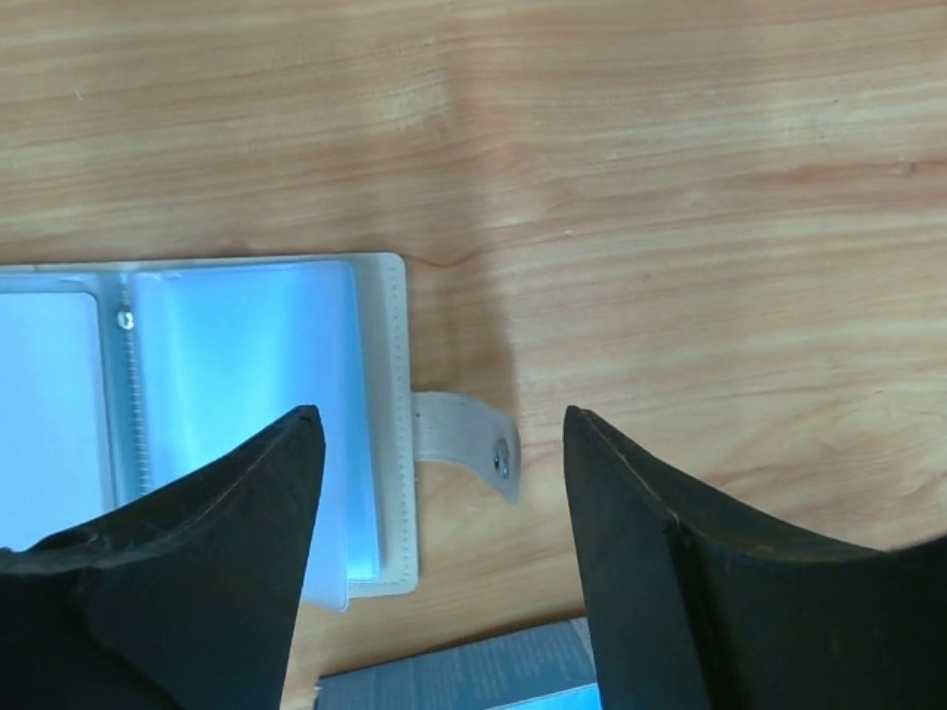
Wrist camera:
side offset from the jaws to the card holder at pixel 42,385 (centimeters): left by 10
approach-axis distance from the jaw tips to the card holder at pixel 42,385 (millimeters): 22
